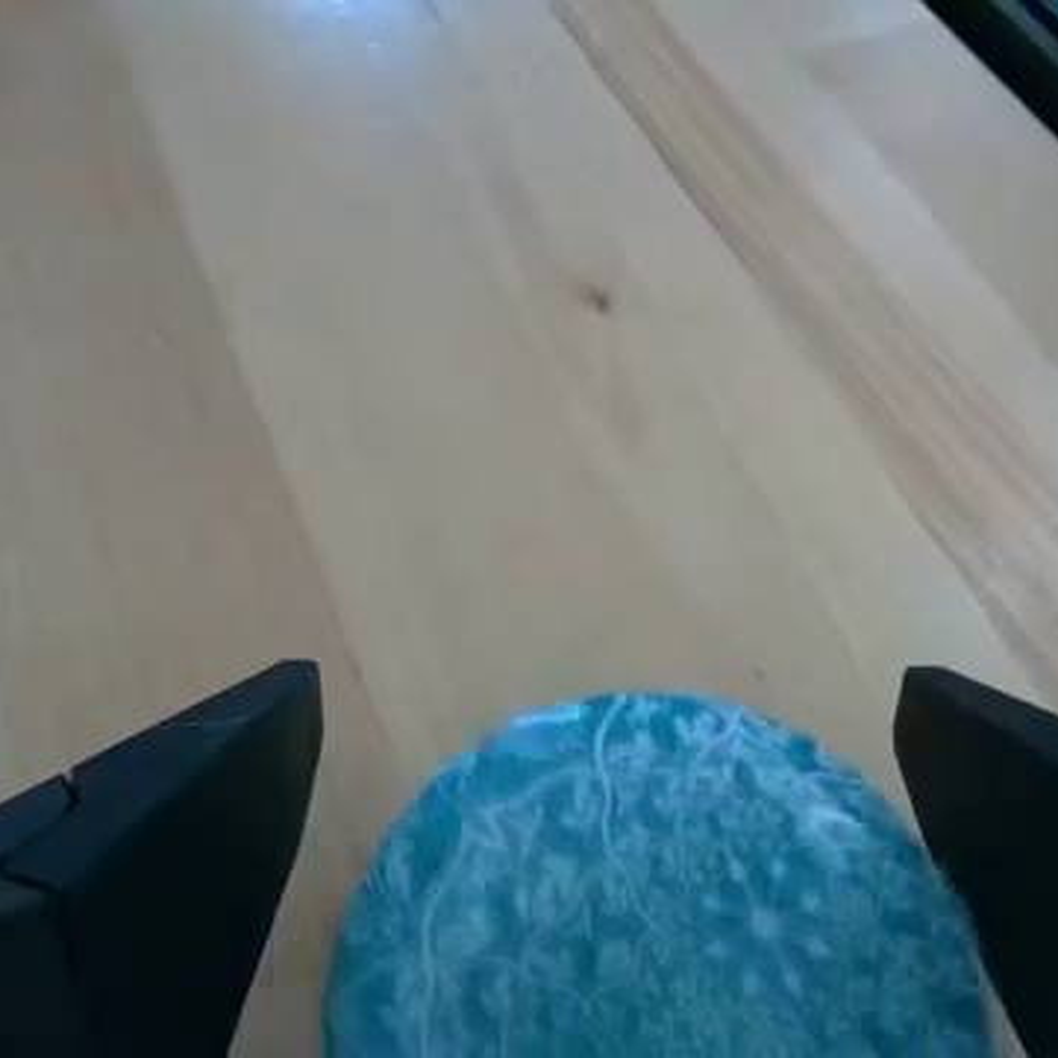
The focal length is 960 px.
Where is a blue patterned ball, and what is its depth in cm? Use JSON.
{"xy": [648, 880], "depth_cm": 9.5}
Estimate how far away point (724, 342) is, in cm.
17.7
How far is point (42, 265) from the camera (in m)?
0.172
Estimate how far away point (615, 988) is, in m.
0.091
